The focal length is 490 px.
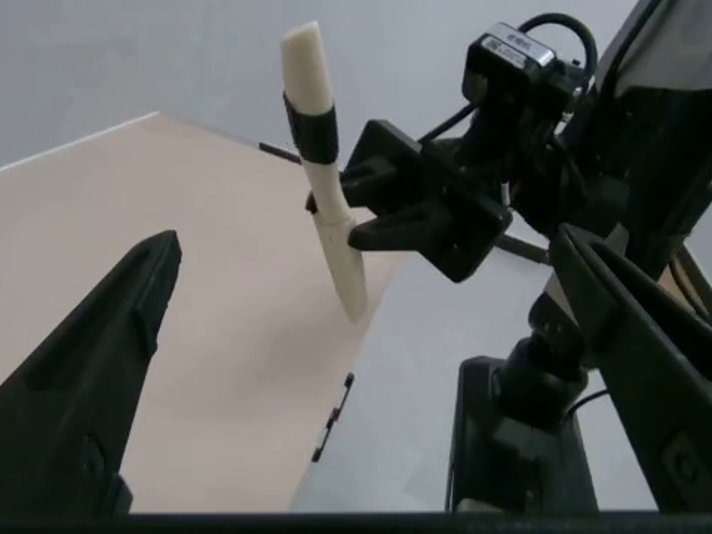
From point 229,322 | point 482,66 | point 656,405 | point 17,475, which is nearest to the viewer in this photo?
point 17,475

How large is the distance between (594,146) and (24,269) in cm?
60.7

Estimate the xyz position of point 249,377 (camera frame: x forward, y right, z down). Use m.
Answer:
(0.524, -0.115, 0.120)

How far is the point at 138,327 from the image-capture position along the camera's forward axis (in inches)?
3.94

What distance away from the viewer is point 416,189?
313 mm

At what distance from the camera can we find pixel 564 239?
128 mm

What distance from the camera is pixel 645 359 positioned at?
94mm

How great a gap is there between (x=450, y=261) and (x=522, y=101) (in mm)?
101

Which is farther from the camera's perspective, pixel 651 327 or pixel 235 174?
pixel 235 174

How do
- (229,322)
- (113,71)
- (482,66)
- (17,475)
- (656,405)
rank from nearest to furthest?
1. (17,475)
2. (656,405)
3. (482,66)
4. (229,322)
5. (113,71)

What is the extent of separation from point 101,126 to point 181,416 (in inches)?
28.47

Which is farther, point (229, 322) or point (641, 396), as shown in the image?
point (229, 322)

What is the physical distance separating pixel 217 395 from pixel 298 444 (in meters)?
0.097

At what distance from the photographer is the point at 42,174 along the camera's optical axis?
743 millimetres

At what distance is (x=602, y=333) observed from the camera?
0.108 metres

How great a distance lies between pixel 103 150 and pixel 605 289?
0.945m

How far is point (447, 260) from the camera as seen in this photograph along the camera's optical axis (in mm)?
311

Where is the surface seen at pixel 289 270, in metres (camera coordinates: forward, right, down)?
(0.716, -0.097, 0.005)

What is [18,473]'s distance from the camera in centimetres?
6.2

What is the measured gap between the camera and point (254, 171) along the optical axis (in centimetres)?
95.9

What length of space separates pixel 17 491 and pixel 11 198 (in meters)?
0.764

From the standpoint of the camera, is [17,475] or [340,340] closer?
[17,475]

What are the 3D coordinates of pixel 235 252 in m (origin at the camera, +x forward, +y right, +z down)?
(0.714, -0.179, -0.021)
